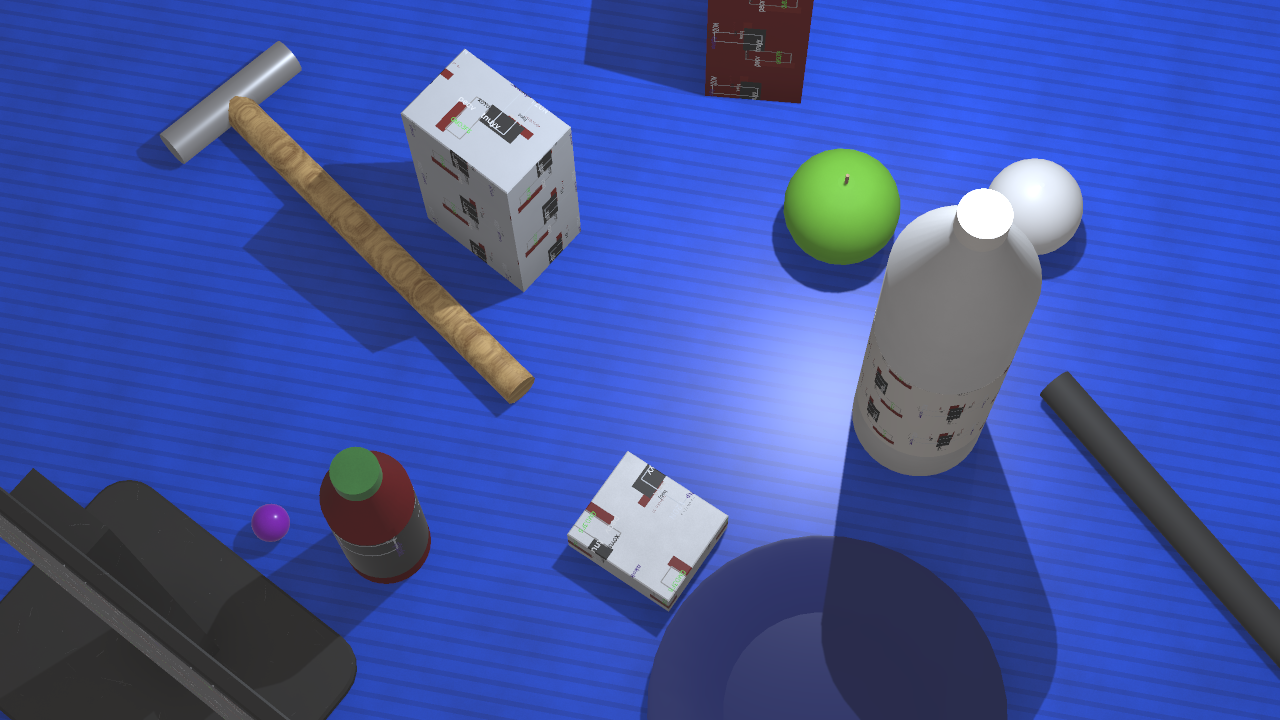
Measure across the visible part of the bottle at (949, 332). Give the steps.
True size ~ 8.4 cm
Edge pixels: (876, 308), (1014, 354)
Size in pixels = sqrt((1014 - 876)**2 + (354 - 308)**2) = 145 px
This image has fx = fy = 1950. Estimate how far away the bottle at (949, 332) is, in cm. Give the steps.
Depth = focal length * true size / size in pixels = 1950 * 8.4 / 145 = 113.0 cm
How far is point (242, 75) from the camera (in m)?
1.41
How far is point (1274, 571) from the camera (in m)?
1.29
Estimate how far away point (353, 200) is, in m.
1.38
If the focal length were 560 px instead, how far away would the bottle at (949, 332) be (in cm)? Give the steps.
Depth = focal length * true size / size in pixels = 560 * 8.4 / 145 = 32.4 cm
